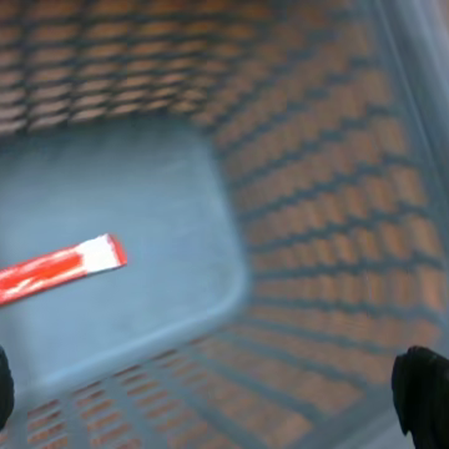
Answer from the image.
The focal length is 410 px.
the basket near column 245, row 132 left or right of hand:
right
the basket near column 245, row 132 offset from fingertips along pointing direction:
320 millimetres
